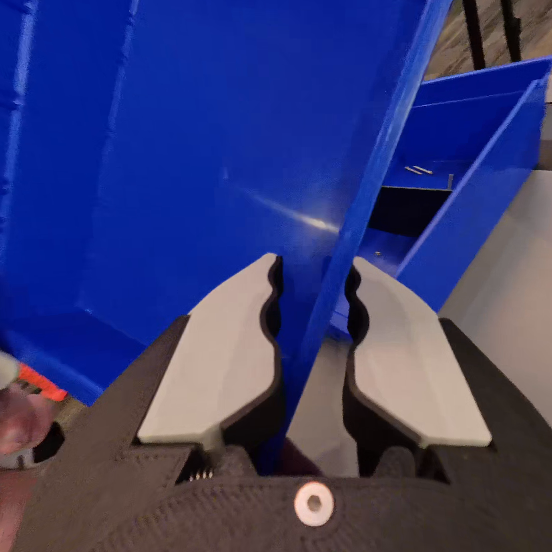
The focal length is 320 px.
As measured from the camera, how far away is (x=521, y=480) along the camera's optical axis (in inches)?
2.04

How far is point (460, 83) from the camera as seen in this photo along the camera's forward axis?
0.331 metres

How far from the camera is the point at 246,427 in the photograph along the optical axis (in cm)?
6.9

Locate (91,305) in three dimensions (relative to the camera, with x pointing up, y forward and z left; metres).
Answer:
(-0.021, 0.251, 0.131)

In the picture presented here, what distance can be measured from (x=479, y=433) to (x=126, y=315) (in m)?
0.228

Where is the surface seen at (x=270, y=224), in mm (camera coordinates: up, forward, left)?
(29, 187, 2)

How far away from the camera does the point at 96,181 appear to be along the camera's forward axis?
0.235 meters

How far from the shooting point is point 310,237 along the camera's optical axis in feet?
0.577

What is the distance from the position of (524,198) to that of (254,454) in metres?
0.346

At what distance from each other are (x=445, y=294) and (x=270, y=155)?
7.70 inches

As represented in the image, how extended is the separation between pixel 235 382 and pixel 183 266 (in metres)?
0.151

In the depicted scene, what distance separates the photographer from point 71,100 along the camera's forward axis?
0.208 meters

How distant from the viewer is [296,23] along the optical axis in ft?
0.563

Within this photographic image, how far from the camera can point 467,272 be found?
0.946ft

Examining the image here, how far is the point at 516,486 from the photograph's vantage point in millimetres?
51

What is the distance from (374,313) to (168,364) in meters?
0.057

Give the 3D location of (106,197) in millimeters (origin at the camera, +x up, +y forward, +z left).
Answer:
(53, 236, 113)

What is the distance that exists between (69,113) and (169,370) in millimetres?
201
